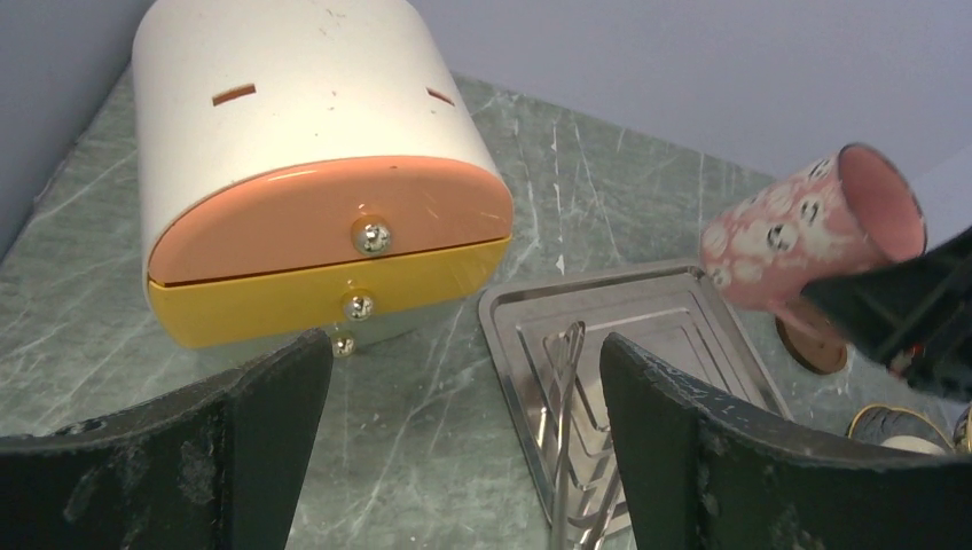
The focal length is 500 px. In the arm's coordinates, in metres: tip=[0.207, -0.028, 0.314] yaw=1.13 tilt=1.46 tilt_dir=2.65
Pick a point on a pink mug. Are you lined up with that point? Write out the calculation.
Pink mug: at (831, 224)
Going straight down, the gripper lands at: (343, 491)
Error right in the image ≈ 0.243 m
Error up in the image ≈ 0.128 m
Image right, in the arm's axes = (cos(yaw), sin(yaw)) = (cos(1.13), sin(1.13)) = (0.427, 0.904)
Image up, in the arm's axes = (-sin(yaw), cos(yaw)) = (-0.904, 0.427)
Move = error right · image right + error up · image up = 0.243 · (0.427, 0.904) + 0.128 · (-0.904, 0.427) = (-0.012, 0.274) m
Target = tip + move = (0.207, -0.028) + (-0.012, 0.274) = (0.195, 0.246) m
Length of the move = √((-0.012)² + 0.274²) = 0.274 m
Lined up (within 0.02 m)? 0.274 ≥ 0.02, so no
